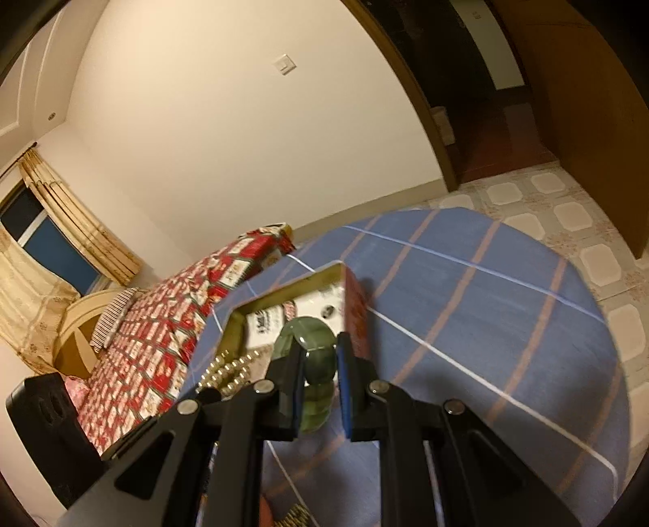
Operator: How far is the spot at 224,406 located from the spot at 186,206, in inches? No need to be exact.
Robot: ~81 in
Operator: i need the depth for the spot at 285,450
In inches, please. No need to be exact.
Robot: ~8 in
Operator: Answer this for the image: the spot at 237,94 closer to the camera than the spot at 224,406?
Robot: No
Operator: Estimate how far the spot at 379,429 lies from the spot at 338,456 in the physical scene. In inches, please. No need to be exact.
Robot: ~6 in
